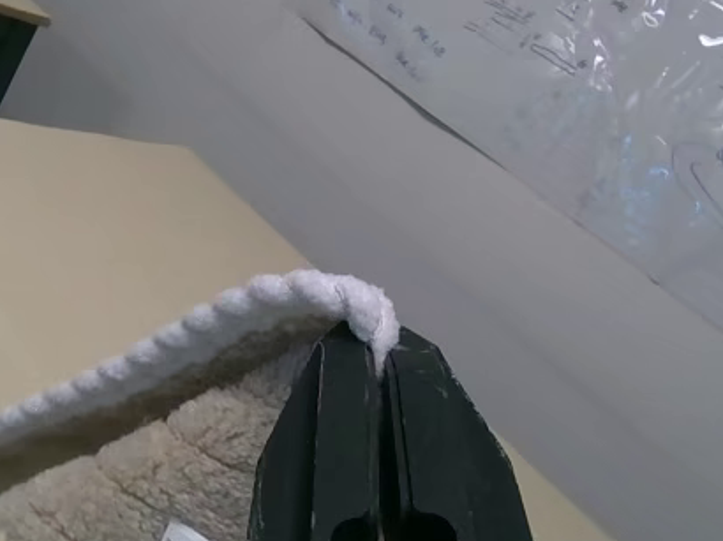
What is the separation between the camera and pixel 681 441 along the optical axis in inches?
45.86

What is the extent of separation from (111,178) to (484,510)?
865 millimetres

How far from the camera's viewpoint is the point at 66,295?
23.52 inches

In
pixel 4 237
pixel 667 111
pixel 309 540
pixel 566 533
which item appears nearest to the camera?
pixel 309 540

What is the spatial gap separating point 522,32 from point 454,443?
122.3 cm

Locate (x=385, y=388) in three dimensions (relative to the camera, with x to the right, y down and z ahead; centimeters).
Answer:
(0.3, 1.7, 10.3)

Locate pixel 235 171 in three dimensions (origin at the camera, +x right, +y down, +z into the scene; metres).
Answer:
(-0.267, -0.207, 1.453)

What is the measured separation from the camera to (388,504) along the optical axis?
0.09 metres

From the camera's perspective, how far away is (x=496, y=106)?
123.3cm

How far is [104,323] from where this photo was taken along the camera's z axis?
0.60m

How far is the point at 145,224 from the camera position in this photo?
0.81 meters

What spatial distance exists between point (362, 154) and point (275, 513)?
1.28 m

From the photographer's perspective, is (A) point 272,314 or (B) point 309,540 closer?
(B) point 309,540

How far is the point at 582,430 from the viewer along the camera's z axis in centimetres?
122.1

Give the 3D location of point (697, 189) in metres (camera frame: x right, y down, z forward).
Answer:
(0.519, -0.126, 1.130)

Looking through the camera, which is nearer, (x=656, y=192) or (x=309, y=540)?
(x=309, y=540)

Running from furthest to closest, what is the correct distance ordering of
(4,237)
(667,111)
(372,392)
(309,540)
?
(667,111), (4,237), (372,392), (309,540)

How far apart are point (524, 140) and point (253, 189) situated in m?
0.55

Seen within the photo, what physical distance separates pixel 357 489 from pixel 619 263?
1.17 m

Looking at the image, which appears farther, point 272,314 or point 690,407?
point 690,407

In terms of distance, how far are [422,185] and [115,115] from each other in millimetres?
762

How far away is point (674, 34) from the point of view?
1.13 m

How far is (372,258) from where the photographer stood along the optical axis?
4.407 ft
